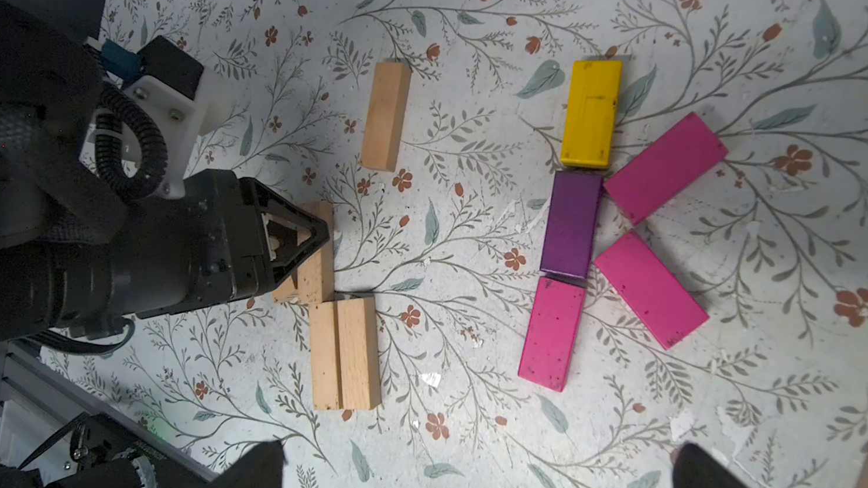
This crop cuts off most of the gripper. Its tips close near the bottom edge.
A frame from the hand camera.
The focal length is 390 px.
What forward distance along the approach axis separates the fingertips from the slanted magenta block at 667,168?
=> Something like 15.5 centimetres.
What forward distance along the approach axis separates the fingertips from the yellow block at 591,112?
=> Something like 18.4 centimetres.
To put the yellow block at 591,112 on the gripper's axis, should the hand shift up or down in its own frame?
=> Move up.
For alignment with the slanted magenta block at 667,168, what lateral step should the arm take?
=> Around 10.4 centimetres to the right.
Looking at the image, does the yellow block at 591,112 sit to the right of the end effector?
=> Yes.
